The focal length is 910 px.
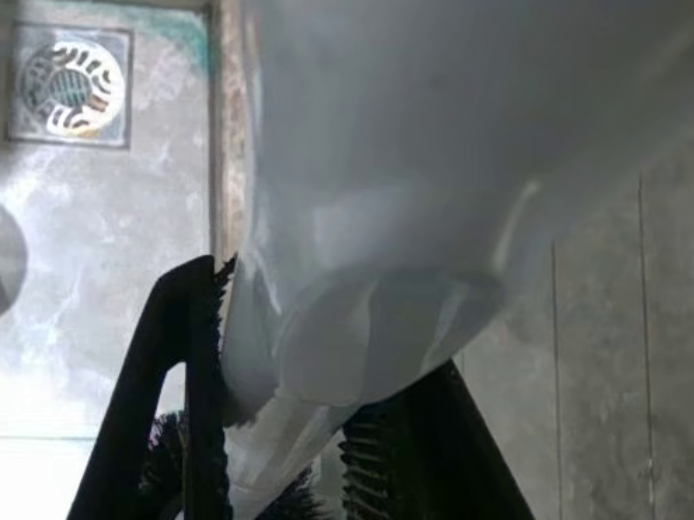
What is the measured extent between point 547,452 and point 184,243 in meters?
0.344

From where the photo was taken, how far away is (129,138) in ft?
2.451

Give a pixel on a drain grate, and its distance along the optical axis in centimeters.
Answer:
(67, 83), 74.2 centimeters

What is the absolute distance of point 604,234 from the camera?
83.6 cm

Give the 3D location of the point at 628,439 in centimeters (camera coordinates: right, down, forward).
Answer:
(23.2, 15.2, 79.7)

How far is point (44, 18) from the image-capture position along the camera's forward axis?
74.5cm

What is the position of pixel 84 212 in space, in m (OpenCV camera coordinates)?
(-0.215, -0.040, 0.725)

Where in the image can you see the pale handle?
[372,292]

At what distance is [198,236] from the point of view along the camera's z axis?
0.746 m

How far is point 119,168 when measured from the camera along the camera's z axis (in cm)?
74.0

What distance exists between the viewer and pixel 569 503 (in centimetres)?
76.8

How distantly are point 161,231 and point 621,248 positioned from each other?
397 millimetres

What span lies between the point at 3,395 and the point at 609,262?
52.2 centimetres

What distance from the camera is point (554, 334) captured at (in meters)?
0.794

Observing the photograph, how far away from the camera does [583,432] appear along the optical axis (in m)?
0.785

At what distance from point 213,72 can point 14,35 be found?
0.553 feet
